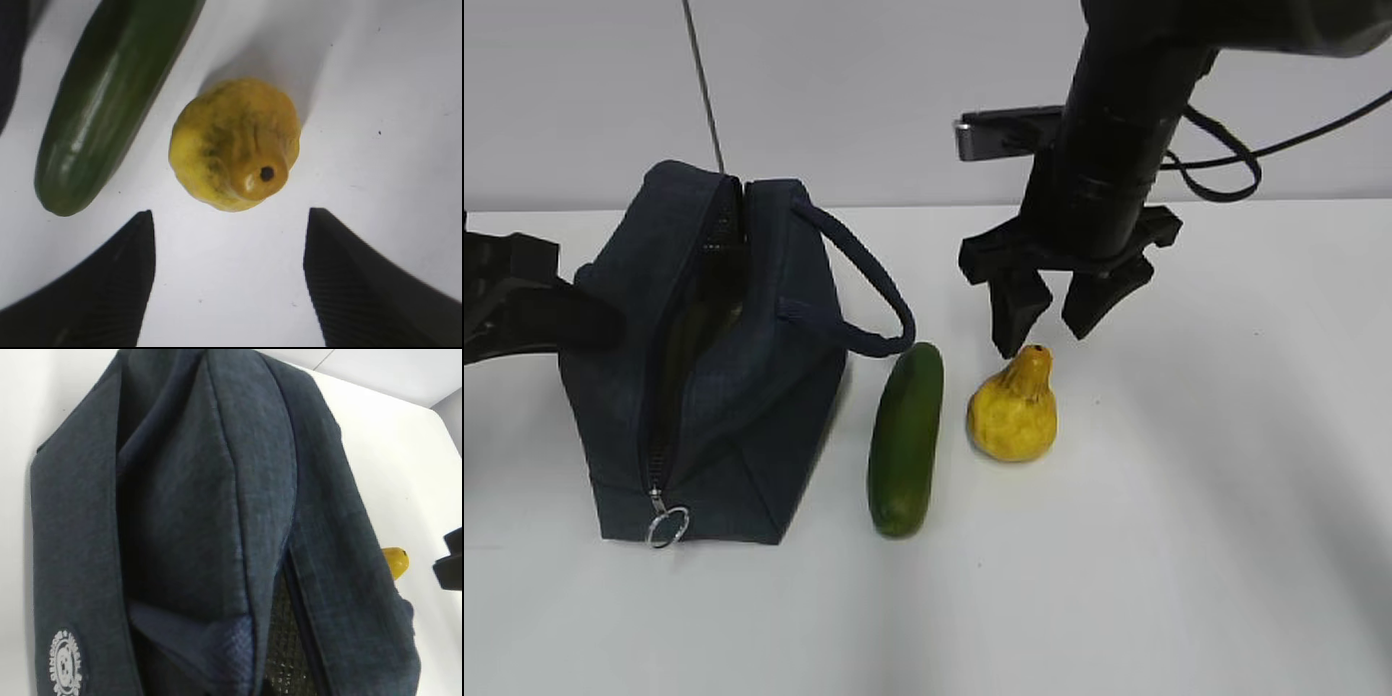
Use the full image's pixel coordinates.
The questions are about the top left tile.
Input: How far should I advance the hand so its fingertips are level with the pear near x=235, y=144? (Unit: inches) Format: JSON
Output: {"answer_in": 2}
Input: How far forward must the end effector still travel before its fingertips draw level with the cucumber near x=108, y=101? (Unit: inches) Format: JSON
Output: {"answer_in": 4}
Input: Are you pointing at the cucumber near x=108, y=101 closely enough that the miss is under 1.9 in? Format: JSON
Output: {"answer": false}
